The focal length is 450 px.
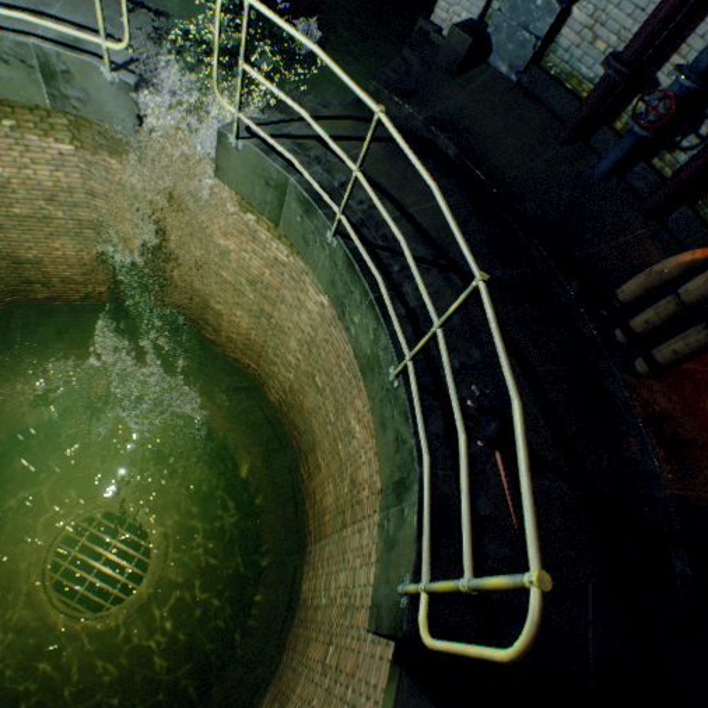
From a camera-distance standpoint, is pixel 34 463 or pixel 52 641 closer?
pixel 52 641

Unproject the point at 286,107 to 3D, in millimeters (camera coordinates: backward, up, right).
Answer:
(-4710, 2718, -752)

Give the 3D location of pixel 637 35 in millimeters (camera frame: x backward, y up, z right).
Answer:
(-4218, 3028, 2674)

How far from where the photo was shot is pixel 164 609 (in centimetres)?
1157

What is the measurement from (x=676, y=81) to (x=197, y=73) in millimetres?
4907

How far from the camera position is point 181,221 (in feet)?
20.1

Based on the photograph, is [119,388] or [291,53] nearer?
[291,53]

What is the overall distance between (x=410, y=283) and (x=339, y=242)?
73cm

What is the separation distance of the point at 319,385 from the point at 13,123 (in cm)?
491

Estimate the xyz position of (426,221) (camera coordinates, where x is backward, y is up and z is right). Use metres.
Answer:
(-4.40, 1.32, 0.70)

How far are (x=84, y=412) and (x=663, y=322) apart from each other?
13.3m

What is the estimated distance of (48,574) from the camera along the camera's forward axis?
1094 centimetres

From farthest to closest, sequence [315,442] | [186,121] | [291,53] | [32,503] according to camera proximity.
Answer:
[32,503] > [315,442] > [291,53] > [186,121]

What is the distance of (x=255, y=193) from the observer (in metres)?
4.57

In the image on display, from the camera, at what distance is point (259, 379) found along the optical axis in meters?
8.33

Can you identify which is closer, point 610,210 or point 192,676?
point 610,210

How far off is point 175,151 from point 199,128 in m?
0.57

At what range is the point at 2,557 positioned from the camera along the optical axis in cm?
1089

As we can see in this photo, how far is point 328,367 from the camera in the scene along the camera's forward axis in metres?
5.80

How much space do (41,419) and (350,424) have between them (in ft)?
33.9

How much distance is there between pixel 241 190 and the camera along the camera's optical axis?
4.68 m

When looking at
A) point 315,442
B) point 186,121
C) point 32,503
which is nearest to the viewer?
point 186,121

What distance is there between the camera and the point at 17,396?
10.2 meters
